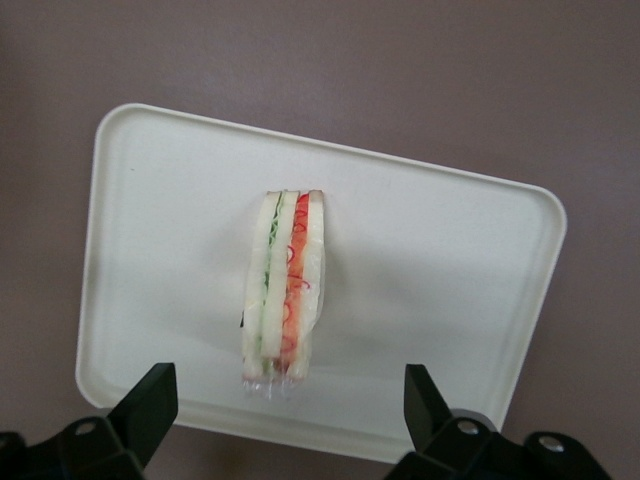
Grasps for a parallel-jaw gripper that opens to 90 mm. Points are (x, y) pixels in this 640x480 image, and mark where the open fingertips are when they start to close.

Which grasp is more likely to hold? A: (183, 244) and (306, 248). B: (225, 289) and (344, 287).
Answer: B

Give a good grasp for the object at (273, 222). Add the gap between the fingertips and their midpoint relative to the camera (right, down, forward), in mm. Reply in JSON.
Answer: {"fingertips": [[233, 282], [336, 287]], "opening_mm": 73, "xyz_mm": [-27, 28, 274]}

